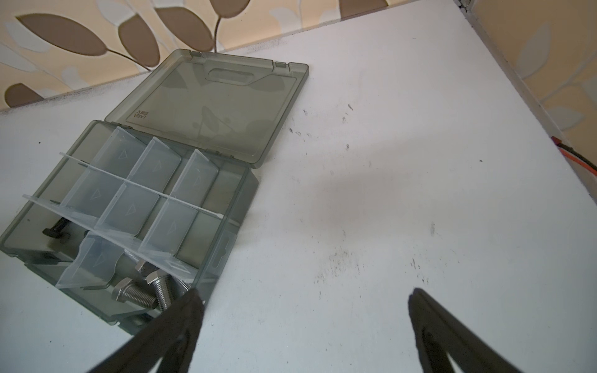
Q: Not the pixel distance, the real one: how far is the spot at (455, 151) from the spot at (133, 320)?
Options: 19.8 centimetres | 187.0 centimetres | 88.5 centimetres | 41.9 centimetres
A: 41.9 centimetres
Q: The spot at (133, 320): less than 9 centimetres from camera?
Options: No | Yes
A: No
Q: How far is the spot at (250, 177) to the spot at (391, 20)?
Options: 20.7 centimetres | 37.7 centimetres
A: 37.7 centimetres
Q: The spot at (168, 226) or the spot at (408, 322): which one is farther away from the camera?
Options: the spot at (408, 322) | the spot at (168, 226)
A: the spot at (168, 226)
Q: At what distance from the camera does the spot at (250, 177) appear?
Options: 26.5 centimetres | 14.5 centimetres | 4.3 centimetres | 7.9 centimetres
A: 26.5 centimetres
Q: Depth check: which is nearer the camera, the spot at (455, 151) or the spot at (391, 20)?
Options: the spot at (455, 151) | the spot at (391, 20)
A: the spot at (455, 151)
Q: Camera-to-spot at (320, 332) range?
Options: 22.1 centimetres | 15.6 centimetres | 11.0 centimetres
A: 22.1 centimetres
